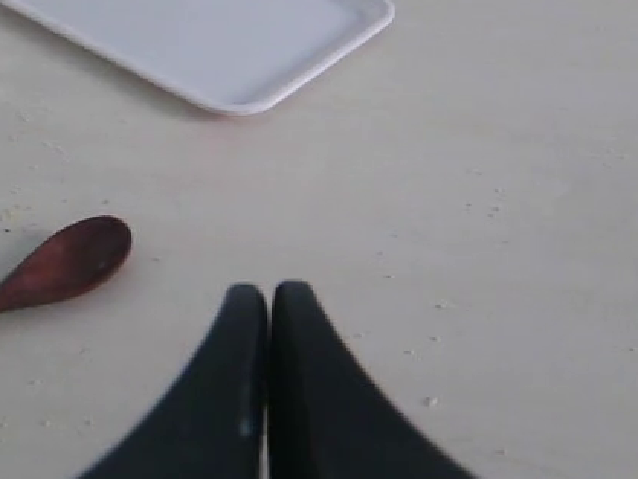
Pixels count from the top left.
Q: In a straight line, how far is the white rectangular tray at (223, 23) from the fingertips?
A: 17.6in
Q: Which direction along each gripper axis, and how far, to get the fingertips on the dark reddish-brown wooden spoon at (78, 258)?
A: left 3.5in, then down 4.2in, then forward 8.4in
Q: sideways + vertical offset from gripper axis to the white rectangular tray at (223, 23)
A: left 1.2in, then down 1.7in
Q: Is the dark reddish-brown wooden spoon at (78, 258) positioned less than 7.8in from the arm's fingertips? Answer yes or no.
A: no
